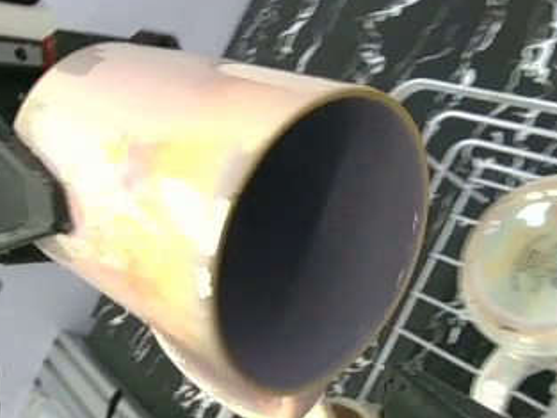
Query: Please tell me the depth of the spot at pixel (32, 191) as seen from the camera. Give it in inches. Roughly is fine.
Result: 8 inches.
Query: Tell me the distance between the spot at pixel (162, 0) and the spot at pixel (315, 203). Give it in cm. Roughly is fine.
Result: 67 centimetres.
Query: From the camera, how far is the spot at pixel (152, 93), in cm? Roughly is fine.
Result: 19 centimetres.
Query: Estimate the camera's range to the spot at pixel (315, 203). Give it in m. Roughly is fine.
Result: 0.22 metres.
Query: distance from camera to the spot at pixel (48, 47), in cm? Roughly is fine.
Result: 30 centimetres.
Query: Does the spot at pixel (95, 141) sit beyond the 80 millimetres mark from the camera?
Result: Yes.
